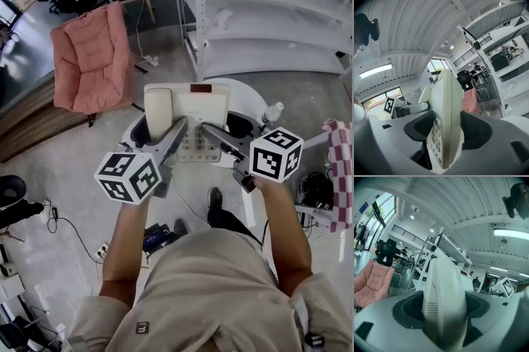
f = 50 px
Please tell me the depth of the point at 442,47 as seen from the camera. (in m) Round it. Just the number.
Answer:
5.3
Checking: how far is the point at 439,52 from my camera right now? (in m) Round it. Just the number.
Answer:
5.3
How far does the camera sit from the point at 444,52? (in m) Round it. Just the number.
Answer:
6.1
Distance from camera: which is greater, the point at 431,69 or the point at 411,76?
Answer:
point at 431,69
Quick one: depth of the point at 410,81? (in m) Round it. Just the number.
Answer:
3.0
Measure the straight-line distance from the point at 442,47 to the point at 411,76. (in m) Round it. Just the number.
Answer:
5.2
